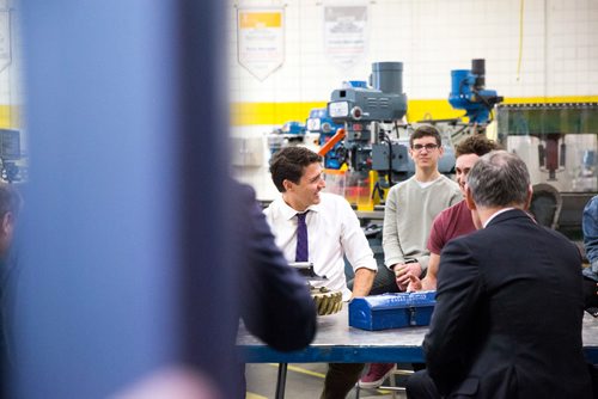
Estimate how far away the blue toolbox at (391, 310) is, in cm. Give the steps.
Endpoints: (348, 314), (434, 307)
Physical size: about 30.1 cm
Size in pixels = sqrt((434 - 348)^2 + (314 - 307)^2) = 86 px
Focal length: about 920 px
Depth = focal length * physical size / size in pixels = 920 * 30.1 / 86 = 322.0 cm
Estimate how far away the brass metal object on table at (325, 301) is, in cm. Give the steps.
Endpoints: (311, 296), (342, 296)
Physical size: about 10.9 cm
Size in pixels = 342 - 311 = 31 px
Depth = focal length * physical size / size in pixels = 920 * 10.9 / 31 = 323.5 cm
